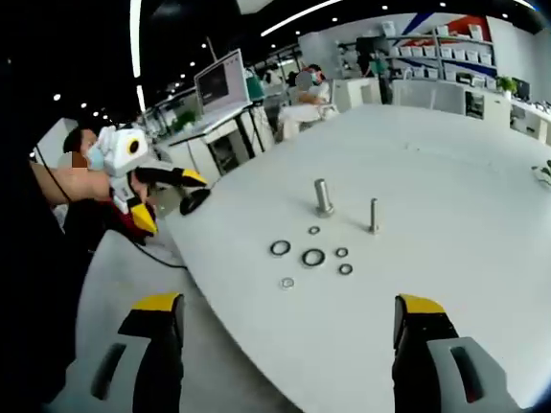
> Quick one: how much further out is point (x=349, y=152) than point (x=337, y=172)?
(A) 134mm
(B) 79mm
B
> Does point (x=269, y=369) lie beyond 86mm of the camera?
(A) Yes
(B) No
A
> What's the range from the camera to point (x=225, y=265)?
(A) 234mm
(B) 675mm
(C) 333mm
(D) 474mm
C
> Depth to point (x=384, y=274), please.
(A) 231mm
(B) 404mm
A
> Looking at this photo, is point (x=190, y=202) or point (x=408, y=202) farther from where the picture was taken?
(A) point (x=408, y=202)
(B) point (x=190, y=202)
B
> From point (x=190, y=202), how far is point (x=349, y=152)?
(A) 741mm
(B) 1733mm
(C) 485mm
(D) 1133mm
C
> Taking depth into account, what's the distance between point (x=269, y=369) and point (x=408, y=202)?
(A) 355mm
(B) 180mm
A
